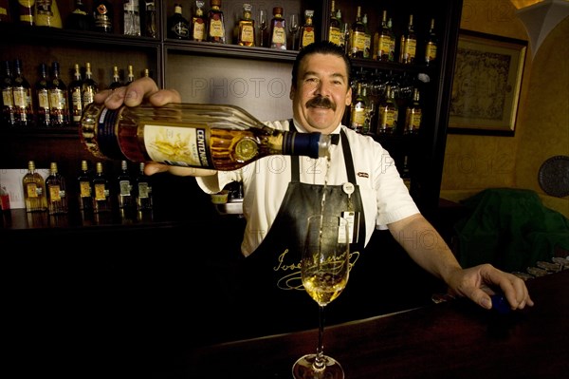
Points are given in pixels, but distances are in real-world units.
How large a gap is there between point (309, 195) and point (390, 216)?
1.17 feet

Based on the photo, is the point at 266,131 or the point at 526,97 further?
the point at 526,97

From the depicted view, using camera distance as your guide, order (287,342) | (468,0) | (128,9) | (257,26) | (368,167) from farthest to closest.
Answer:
1. (468,0)
2. (257,26)
3. (128,9)
4. (368,167)
5. (287,342)

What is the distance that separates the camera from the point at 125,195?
214cm

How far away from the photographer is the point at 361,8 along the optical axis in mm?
2580

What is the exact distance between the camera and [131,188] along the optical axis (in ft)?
7.15

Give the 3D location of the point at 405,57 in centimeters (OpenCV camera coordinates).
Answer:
(84, -92, 258)

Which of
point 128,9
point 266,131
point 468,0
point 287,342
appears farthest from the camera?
point 468,0

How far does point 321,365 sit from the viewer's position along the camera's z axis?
0.69 meters

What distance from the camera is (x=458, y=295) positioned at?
107cm

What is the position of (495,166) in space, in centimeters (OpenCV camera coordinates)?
(203, -22, 357)

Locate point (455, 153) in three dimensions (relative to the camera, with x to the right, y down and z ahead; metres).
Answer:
(1.53, -0.32, 3.31)

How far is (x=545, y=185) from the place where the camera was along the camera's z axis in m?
3.35

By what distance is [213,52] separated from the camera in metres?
2.08

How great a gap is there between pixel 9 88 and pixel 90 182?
0.60m

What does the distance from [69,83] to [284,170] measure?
147cm

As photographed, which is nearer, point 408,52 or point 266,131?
point 266,131

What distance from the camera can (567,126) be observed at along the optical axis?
3.16 meters

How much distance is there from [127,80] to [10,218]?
38.0 inches

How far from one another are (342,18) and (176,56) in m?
1.14

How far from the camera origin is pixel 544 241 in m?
2.44

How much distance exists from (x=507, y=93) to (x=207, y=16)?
109 inches
